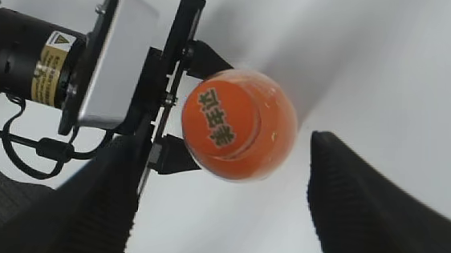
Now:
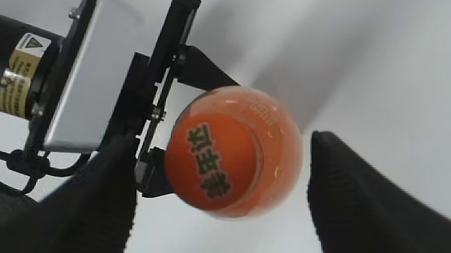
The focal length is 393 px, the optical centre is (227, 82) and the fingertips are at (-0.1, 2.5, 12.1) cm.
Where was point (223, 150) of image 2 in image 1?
[227, 108]
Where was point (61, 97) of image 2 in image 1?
[91, 77]
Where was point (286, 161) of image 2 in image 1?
[281, 128]
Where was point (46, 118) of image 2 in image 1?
[79, 96]
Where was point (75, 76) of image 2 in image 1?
[103, 61]
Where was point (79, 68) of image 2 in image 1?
[106, 54]
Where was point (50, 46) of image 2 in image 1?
[76, 42]
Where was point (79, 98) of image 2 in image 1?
[107, 80]
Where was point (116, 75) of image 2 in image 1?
[136, 62]
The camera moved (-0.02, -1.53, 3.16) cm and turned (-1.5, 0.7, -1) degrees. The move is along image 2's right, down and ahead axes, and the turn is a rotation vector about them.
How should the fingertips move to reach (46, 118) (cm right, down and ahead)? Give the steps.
Match in image 1: (79, 96)
Lens distortion: small
With the camera's turn undone = (79, 96) rotated by (1.5, -0.7, 1) degrees = (73, 83)
Disparity in y = 83 - 118 = -35 px
Pixels from centre = 83 - 82 = 1 px
Depth = (focal length × move down - pixels from centre × move ahead) / disparity = (393 × (-1.53) - 1 × 3.16) / (-35) = (-601.29 - 3.16) / (-35) = -604.45 / (-35) = 17.3 cm
Right of the camera = (x - centre x) × depth / focal length = (46 - 227) × 17.3 / 393 = -8.0 cm
Down from the camera = (y - centre y) × depth / focal length = (118 - 82) × 17.3 / 393 = 1.6 cm
From the fingertips = (right, down, depth) - fingertips = (-8.0, 1.6, 17.3) - (-0.1, 2.5, 12.1) = (-7.9, -0.9, 5.2) cm
If I closed now, would that point be between the fingertips? no
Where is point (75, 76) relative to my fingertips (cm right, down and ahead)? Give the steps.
Match in image 1: (103, 61)
Lens distortion: small
With the camera's turn undone = (103, 61) rotated by (1.5, -0.7, 1) degrees = (98, 48)
Disparity in y = 48 - 76 = -28 px
Pixels from centre = 48 - 82 = -34 px
Depth = (focal length × move down - pixels from centre × move ahead) / disparity = (393 × (-1.53) - (-34) × 3.16) / (-28) = (-601.29 - (-107.44)) / (-28) = -493.85 / (-28) = 17.6 cm
Right of the camera = (x - centre x) × depth / focal length = (75 - 227) × 17.6 / 393 = -6.8 cm
Down from the camera = (y - centre y) × depth / focal length = (76 - 82) × 17.6 / 393 = -0.3 cm
From the fingertips = (right, down, depth) - fingertips = (-6.8, -0.3, 17.6) - (-0.1, 2.5, 12.1) = (-6.7, -2.8, 5.5) cm
If I closed now, would that point be between the fingertips? no
